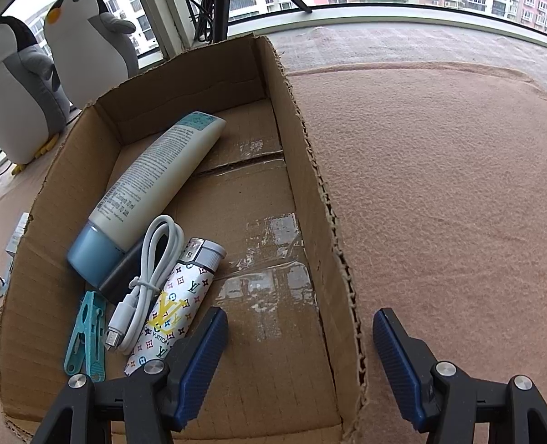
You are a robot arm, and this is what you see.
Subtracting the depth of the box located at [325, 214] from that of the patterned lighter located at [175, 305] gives 4 cm.
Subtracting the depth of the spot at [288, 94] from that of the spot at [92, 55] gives 15 cm.
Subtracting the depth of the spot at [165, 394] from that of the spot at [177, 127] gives 12 cm.
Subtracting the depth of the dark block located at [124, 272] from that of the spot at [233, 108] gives 9 cm.
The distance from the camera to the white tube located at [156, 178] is 16 cm.
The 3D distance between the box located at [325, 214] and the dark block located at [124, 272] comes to 12 cm.
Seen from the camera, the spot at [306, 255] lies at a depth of 14 cm.
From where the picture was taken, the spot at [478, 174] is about 15 cm away.
